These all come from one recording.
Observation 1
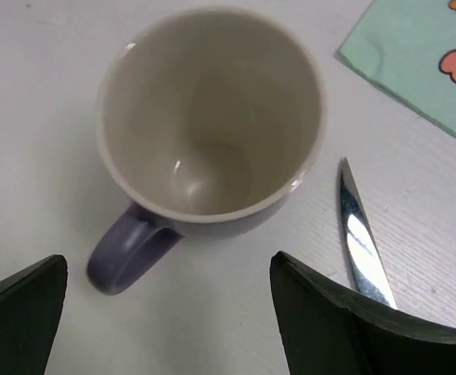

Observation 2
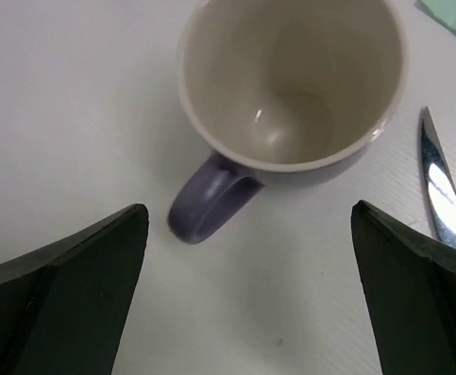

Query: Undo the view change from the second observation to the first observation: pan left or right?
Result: Left.
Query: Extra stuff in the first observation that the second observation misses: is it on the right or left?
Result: Right.
